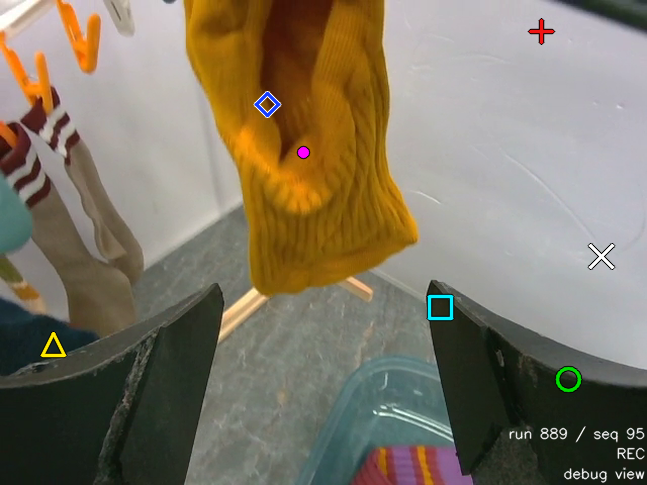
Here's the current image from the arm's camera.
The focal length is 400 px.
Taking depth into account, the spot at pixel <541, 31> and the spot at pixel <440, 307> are 40.0 centimetres apart.
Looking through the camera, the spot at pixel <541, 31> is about 39.9 centimetres away.
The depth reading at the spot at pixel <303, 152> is 11.3 centimetres.
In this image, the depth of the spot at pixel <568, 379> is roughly 6.2 centimetres.
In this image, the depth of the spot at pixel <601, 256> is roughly 48.7 centimetres.
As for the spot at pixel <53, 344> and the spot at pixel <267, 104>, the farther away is the spot at pixel <53, 344>.
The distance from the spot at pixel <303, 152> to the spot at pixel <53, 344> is 16.9 centimetres.
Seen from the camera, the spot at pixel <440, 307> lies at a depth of 13.3 centimetres.
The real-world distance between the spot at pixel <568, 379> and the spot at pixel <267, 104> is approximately 9.4 centimetres.
